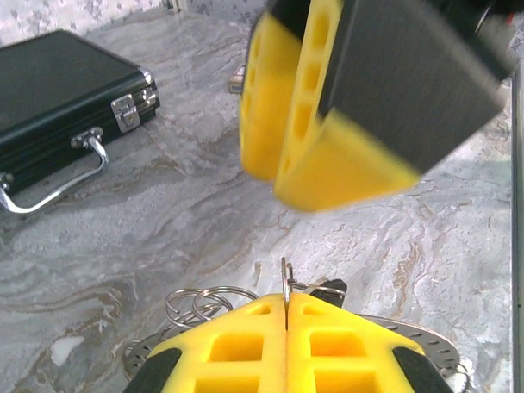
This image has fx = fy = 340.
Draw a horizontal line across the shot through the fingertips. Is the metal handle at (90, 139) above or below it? above
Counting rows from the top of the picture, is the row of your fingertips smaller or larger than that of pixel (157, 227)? larger
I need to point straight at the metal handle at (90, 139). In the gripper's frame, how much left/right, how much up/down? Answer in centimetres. left: 20.7 centimetres; down: 3.7 centimetres
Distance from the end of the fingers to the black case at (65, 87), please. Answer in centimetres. 38.7 centimetres
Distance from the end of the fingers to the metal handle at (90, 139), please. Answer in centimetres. 34.6 centimetres
